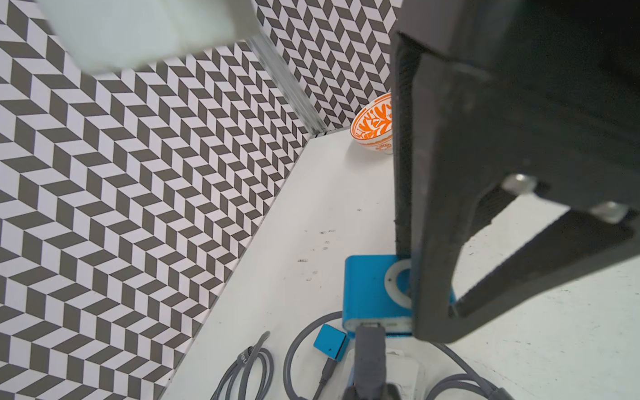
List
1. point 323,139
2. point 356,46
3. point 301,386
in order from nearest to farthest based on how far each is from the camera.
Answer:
1. point 301,386
2. point 356,46
3. point 323,139

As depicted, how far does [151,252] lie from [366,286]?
1.530ft

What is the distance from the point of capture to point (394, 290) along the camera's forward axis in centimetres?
11.0

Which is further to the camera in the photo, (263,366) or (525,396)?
(263,366)

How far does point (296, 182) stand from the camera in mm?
620

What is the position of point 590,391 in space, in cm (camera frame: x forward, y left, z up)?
(19.3, -20.0, -13.2)

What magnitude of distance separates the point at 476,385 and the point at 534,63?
27.4 centimetres

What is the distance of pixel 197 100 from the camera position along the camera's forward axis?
55.7cm

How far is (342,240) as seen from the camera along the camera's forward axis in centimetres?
44.4

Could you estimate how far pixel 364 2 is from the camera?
0.517m

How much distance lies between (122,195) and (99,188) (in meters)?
0.027

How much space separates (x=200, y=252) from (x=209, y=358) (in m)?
0.165

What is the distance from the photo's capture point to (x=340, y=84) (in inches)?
25.63

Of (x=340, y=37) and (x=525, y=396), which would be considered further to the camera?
(x=340, y=37)

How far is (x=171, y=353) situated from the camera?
499mm

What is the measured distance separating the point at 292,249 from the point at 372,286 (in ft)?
1.287

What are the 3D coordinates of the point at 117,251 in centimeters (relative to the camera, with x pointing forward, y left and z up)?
(46.1, 28.1, -7.1)

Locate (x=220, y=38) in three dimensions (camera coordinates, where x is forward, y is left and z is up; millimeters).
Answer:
(62, 18, 28)

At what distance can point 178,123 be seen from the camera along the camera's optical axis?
1.741 feet

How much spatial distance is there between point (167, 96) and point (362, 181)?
0.332m

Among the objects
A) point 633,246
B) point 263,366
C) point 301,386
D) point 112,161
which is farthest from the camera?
point 112,161

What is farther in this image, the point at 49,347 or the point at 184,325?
the point at 184,325

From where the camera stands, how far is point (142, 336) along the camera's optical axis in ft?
1.549
